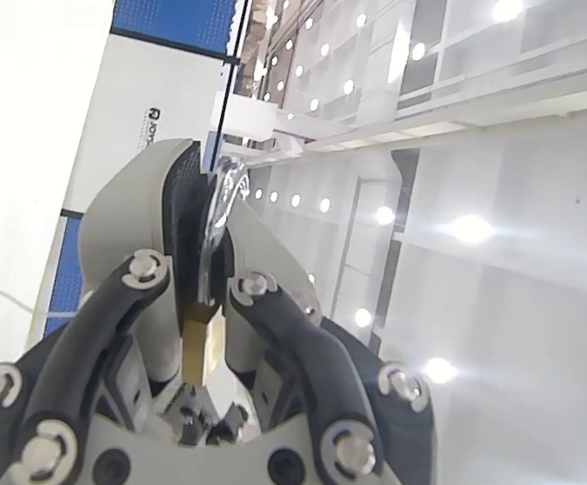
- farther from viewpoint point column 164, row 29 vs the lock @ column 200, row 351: point column 164, row 29
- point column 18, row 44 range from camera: 0.28 meters
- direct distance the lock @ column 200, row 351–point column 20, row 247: 0.42 meters
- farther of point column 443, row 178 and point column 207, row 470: point column 443, row 178
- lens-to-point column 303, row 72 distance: 6.19 meters
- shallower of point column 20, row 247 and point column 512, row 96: point column 20, row 247
